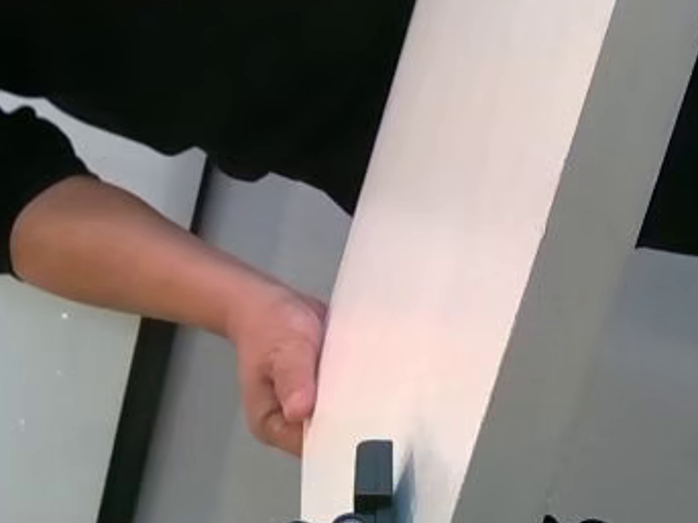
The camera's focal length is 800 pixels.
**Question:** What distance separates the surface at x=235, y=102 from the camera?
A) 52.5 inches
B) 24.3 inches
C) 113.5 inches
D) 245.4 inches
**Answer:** B

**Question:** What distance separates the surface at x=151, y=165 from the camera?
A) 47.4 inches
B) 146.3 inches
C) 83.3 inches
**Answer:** A

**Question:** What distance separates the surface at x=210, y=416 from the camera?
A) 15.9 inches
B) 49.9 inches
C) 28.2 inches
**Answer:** B

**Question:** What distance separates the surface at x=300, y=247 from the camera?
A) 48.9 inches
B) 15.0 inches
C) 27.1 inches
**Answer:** A

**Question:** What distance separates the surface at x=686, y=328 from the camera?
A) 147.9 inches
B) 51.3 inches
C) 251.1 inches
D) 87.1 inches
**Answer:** B

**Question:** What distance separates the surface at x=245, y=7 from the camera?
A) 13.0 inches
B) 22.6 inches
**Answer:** B

